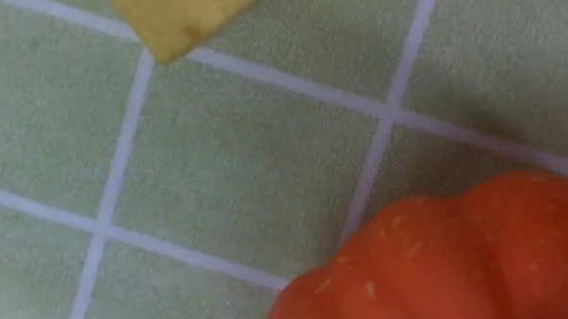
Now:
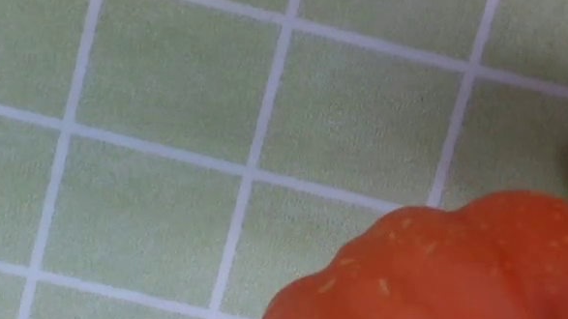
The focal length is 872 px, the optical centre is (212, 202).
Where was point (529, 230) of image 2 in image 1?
moved
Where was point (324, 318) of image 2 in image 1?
moved
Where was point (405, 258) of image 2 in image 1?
moved
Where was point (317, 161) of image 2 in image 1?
hidden
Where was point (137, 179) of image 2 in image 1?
[185, 297]
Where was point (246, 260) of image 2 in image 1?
out of view
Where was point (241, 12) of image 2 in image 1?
[328, 97]
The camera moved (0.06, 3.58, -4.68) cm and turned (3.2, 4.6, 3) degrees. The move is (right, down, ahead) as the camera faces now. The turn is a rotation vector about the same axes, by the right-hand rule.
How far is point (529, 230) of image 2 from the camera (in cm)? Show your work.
Match in image 1: it moved, so can't triangulate
Depth by eye ≈ 12.5 cm
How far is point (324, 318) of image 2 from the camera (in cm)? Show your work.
Match in image 1: it moved, so can't triangulate
Depth by eye ≈ 12.6 cm
